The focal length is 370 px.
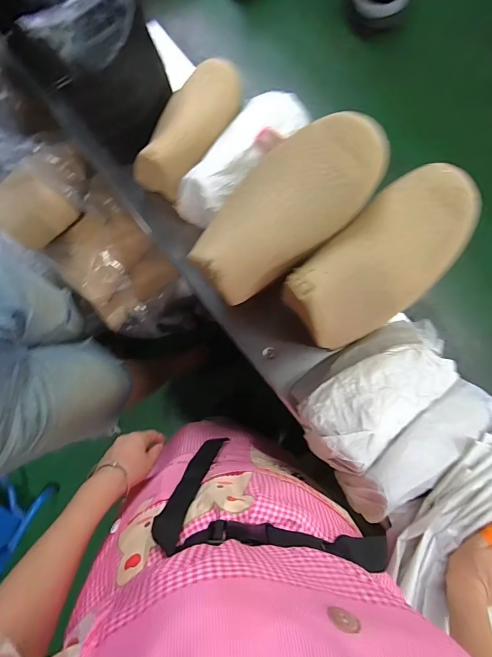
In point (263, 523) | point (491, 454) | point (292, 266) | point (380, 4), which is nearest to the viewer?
point (263, 523)

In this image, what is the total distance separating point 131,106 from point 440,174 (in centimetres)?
43.2

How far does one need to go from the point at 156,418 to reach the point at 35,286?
665 mm

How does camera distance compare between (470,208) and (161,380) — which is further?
(161,380)

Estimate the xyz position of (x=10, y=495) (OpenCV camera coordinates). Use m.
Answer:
(-0.699, 0.493, 1.098)

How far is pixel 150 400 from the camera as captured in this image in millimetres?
1170

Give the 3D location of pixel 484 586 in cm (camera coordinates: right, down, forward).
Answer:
(30.4, 32.9, 47.3)

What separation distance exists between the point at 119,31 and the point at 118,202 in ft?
0.884

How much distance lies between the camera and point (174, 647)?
17.2cm

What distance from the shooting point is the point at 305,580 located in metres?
0.233

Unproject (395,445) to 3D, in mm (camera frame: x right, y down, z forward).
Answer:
(194, 152, 482)

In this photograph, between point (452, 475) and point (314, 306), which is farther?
point (452, 475)

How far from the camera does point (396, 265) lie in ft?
1.253

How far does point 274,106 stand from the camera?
1.784 feet

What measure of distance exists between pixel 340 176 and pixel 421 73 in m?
0.964

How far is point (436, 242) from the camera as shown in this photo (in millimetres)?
383

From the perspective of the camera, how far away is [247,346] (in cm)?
59.0

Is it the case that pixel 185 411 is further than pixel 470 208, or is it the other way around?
pixel 185 411

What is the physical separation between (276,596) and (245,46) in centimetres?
91.5

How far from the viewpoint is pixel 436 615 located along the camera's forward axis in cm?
48.9

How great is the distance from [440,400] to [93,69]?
0.627 meters

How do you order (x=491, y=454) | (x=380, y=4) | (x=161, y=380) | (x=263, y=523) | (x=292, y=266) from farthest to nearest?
(x=161, y=380) → (x=380, y=4) → (x=491, y=454) → (x=292, y=266) → (x=263, y=523)

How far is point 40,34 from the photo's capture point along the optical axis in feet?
1.381
